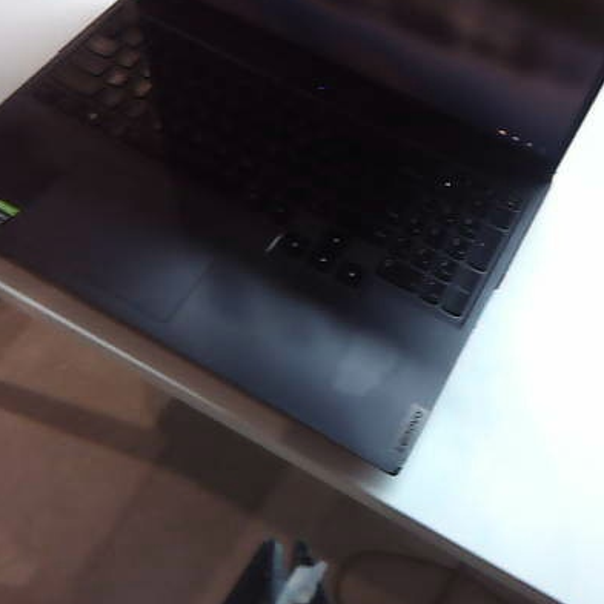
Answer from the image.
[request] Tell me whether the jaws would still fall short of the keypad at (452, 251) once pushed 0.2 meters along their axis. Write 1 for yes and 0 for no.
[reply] 1
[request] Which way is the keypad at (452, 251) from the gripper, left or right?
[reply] right
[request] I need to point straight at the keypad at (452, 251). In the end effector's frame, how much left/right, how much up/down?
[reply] right: 0.071 meters / down: 0.143 meters
